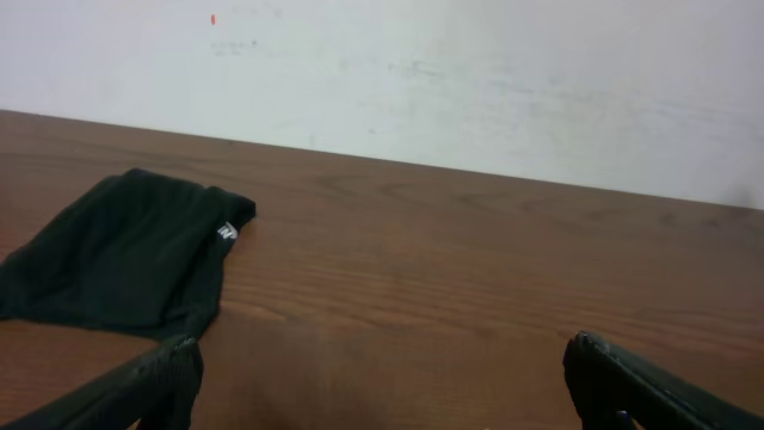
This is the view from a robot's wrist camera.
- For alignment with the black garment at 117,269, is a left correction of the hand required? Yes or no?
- Yes.
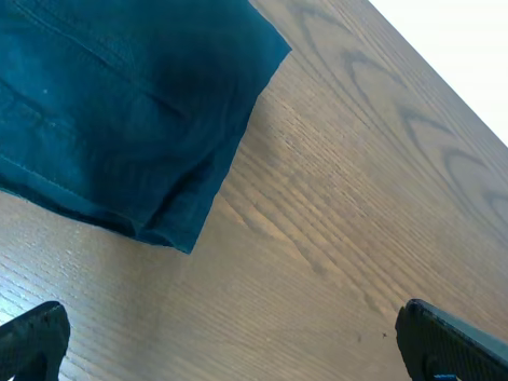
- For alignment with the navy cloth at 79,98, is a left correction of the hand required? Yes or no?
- Yes.
